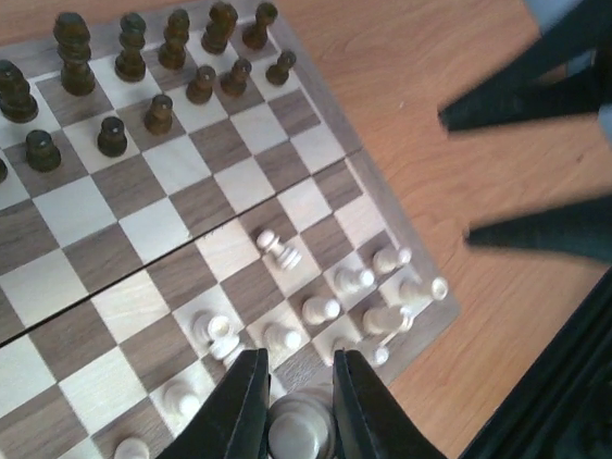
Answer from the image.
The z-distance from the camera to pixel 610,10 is 5in.
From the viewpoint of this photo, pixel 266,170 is 11in away.
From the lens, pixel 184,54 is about 10in away.
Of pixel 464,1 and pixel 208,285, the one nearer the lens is pixel 208,285.
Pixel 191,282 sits 9in from the camera.
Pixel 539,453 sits 14in from the camera.
